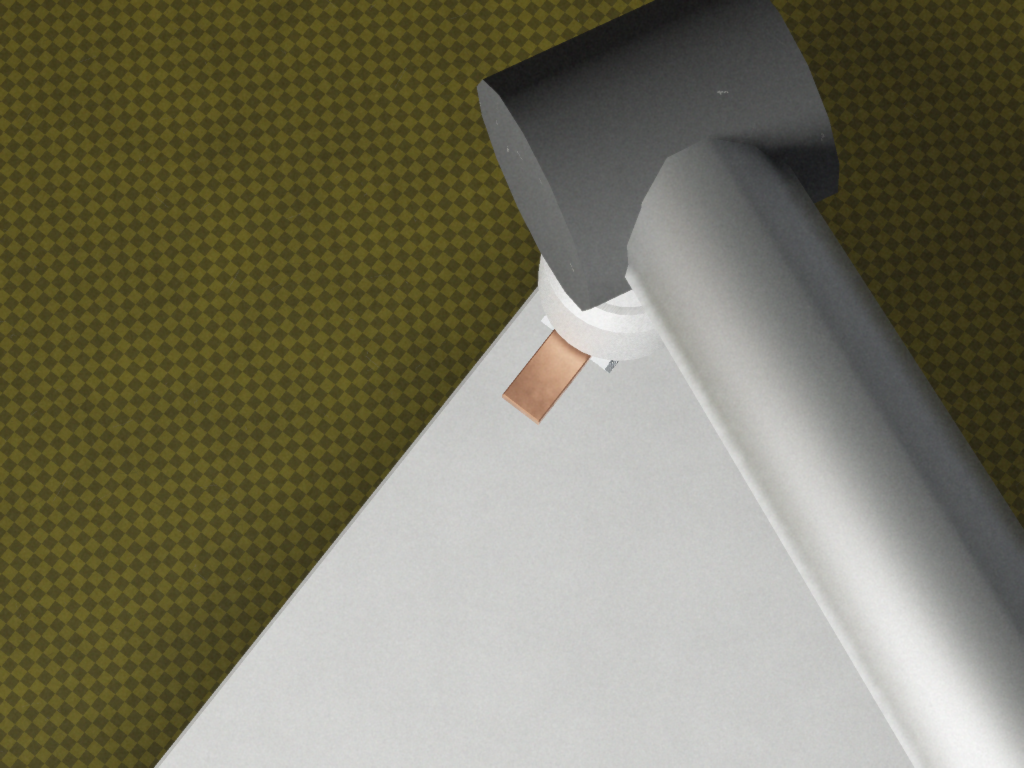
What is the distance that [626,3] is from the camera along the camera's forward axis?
2.220 meters

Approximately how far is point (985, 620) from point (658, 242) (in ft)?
0.456

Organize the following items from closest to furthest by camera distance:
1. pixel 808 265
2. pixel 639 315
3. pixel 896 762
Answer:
pixel 808 265
pixel 639 315
pixel 896 762

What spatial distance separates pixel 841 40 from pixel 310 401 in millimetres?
540

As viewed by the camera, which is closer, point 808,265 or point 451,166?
point 808,265

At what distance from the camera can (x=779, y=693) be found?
130.0 cm

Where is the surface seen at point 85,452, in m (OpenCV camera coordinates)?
(-0.344, 0.055, 2.127)

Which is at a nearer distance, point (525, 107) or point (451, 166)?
point (525, 107)

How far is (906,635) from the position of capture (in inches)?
25.42

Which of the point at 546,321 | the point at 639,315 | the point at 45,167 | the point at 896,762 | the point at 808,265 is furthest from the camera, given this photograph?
the point at 45,167

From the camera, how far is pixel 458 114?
7.205ft

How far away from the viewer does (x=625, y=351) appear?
35.12 inches

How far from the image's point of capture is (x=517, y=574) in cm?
131.1

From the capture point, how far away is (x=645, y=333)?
0.868 metres

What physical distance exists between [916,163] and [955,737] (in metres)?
1.597

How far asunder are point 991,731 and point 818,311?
12.0 cm

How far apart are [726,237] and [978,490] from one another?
95 millimetres

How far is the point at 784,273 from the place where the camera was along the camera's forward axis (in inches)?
27.14

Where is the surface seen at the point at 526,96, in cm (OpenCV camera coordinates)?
(0.4, -7.8, 71.5)

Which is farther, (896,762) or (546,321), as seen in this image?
(896,762)

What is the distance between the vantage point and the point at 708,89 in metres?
0.711

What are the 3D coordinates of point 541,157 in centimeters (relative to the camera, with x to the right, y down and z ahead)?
(0.8, -6.1, 70.6)

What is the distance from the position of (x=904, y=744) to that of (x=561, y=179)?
17.4 centimetres
